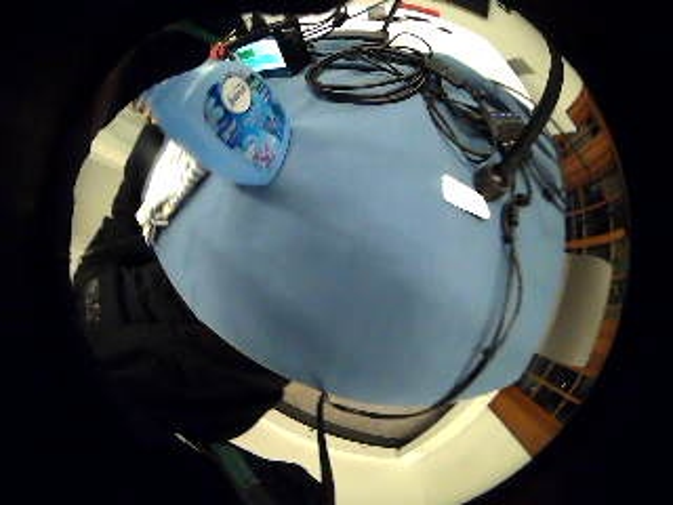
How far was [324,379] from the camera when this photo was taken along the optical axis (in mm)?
119

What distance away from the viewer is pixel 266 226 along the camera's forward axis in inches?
5.66

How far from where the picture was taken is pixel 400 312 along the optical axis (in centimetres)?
12.1

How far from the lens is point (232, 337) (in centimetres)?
13.3

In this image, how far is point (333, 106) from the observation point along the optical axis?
15.9 centimetres

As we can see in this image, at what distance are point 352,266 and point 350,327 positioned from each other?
0.167 ft

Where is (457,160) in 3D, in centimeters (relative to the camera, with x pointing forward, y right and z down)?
(13.6, 12.2, -8.6)

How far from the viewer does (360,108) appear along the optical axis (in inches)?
6.13

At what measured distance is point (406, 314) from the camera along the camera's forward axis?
120 mm

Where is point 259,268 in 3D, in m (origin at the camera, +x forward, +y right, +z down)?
(0.139, -0.076, 0.024)

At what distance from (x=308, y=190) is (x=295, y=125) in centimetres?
9.1

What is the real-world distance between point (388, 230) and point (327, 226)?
0.168 ft

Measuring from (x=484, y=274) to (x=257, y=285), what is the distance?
21.2 cm

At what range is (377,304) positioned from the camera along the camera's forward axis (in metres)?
0.124

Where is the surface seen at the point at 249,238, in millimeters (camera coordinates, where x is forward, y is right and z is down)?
(144, -90, -3)

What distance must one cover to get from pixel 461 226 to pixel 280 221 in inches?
6.51

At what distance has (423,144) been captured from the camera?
0.141 meters

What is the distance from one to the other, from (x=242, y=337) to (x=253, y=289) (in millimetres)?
55
